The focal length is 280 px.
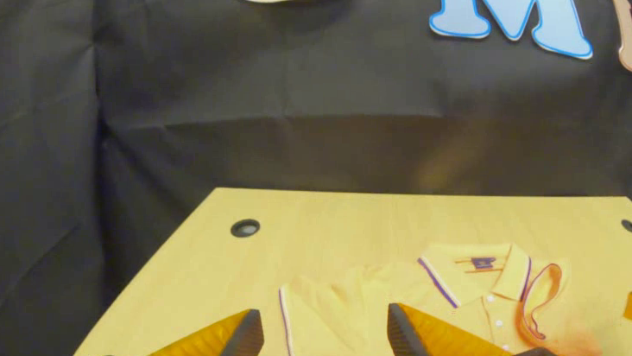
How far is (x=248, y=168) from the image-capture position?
2.211ft

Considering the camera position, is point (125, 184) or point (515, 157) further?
point (125, 184)

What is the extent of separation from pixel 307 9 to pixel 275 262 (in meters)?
0.575

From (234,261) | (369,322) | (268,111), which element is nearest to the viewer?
(369,322)

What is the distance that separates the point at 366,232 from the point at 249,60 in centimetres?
48.7

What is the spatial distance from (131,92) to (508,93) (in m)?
0.974

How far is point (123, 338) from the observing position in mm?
270

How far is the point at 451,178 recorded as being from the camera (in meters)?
0.579

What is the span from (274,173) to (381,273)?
381 millimetres

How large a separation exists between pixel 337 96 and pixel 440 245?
39.3 centimetres

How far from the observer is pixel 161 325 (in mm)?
308

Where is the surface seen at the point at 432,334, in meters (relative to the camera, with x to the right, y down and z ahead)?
(0.053, 0.081, 0.099)

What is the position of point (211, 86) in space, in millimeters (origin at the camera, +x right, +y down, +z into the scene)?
(-253, -251, 601)

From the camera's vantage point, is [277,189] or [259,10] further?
[277,189]

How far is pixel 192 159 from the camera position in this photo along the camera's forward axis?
69.6 cm

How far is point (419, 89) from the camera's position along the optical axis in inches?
20.26

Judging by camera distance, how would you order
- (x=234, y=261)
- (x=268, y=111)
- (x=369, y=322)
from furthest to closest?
(x=268, y=111)
(x=234, y=261)
(x=369, y=322)

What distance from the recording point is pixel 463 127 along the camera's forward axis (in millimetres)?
523

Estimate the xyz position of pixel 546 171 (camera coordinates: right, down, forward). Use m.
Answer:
(0.567, -0.027, 0.508)

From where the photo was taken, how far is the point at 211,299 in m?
0.365

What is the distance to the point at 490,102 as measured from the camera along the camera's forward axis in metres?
0.483

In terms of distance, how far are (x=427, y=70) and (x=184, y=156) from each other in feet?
2.131
